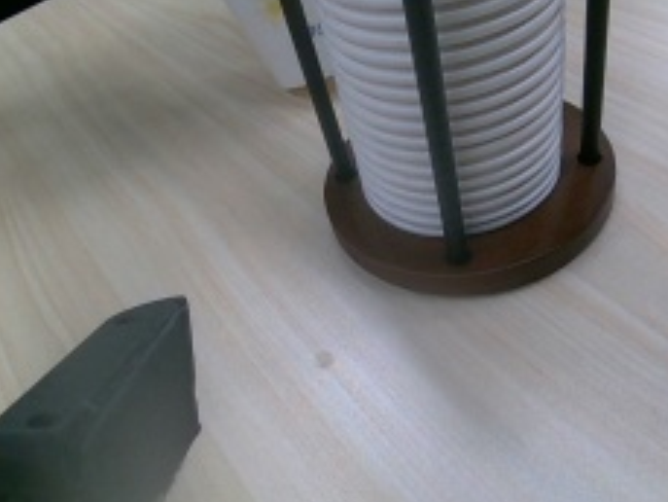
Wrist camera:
Question: From this vantage point, how far off is the spot at pixel 30,45 (cm)?
Answer: 43.6

Question: Depth to the spot at pixel 290,322, please. In cm, please.
Answer: 22.1

Question: For this image, determine the depth of the spot at pixel 191,474. In cm, please.
Answer: 19.1

